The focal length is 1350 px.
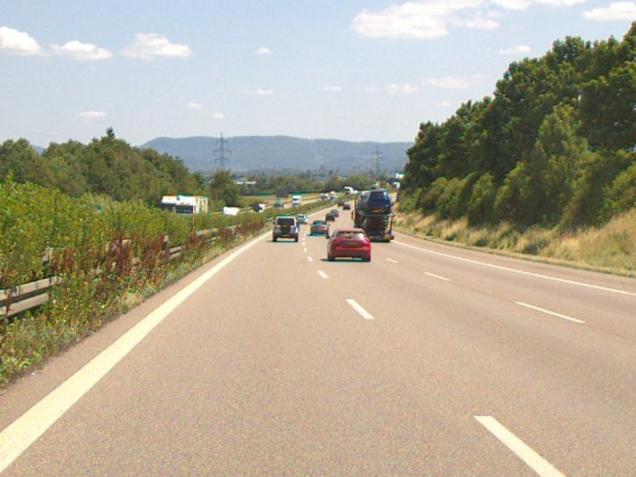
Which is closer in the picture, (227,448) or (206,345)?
(227,448)

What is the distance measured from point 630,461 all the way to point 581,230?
216 feet

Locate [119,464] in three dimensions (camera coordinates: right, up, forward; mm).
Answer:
(-1271, -1377, 8600)

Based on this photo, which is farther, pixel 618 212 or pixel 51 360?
pixel 618 212

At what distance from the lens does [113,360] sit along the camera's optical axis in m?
15.1

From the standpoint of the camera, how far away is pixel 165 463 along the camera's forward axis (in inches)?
342

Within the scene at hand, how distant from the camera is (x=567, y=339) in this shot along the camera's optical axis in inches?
754

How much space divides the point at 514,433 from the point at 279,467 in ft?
7.81

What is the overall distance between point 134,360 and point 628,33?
6873cm

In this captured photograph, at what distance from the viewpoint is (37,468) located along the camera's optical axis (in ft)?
27.8

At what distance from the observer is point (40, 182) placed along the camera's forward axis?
20346mm

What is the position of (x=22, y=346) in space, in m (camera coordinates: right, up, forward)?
(-3.32, -1.15, 15.07)

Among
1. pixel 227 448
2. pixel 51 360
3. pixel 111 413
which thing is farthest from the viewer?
pixel 51 360

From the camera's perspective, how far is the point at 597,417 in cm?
1128

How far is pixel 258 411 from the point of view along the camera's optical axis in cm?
1123

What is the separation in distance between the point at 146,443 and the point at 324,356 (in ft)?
21.9

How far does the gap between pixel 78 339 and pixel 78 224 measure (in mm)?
4444

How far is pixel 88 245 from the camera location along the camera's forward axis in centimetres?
2253

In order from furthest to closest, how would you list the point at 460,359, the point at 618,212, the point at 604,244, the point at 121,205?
the point at 618,212
the point at 604,244
the point at 121,205
the point at 460,359

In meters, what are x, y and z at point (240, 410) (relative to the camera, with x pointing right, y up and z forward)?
(-0.65, -1.37, 11.26)

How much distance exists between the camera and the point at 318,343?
1777cm

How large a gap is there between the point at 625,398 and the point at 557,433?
2.39 meters

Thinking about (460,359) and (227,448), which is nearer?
(227,448)
